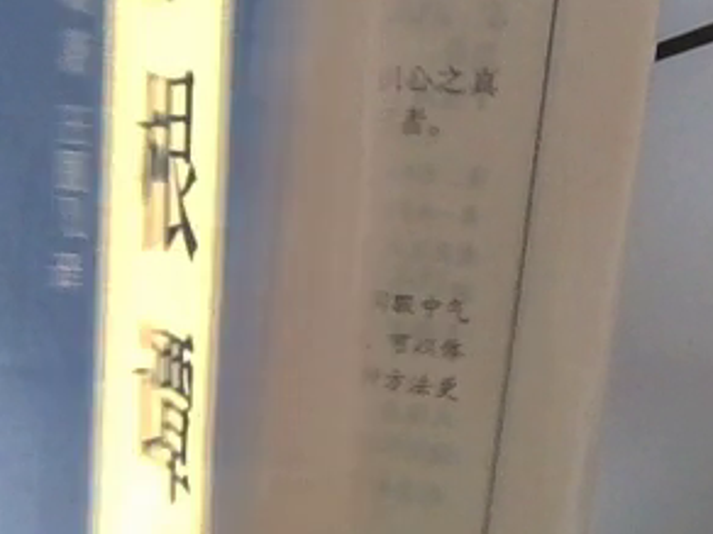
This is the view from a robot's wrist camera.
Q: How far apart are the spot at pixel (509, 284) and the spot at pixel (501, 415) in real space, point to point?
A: 1.5 centimeters.
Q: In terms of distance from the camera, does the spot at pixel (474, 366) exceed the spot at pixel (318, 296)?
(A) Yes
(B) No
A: A
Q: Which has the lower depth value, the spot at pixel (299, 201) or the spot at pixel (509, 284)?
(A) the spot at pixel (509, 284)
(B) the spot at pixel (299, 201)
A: B
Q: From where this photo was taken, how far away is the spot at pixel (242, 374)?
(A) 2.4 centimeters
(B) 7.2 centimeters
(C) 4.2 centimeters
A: B
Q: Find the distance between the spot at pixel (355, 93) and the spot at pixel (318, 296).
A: 1.5 centimeters.
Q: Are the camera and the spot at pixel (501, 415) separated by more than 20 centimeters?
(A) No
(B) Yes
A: A
